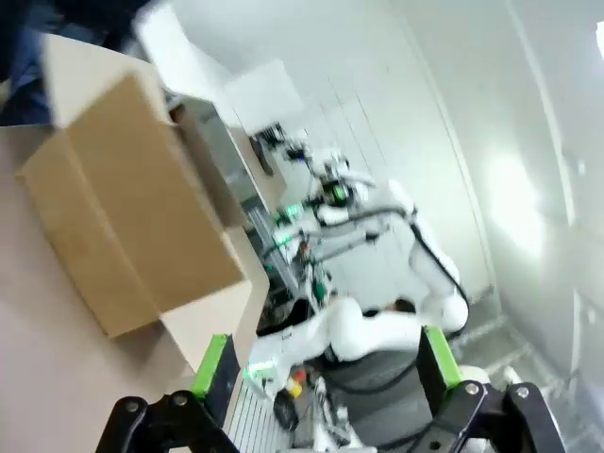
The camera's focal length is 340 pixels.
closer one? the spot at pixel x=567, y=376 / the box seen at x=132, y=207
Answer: box seen at x=132, y=207
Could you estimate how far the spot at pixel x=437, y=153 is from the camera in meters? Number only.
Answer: 3.22
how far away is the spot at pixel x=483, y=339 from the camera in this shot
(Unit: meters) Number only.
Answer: 3.46
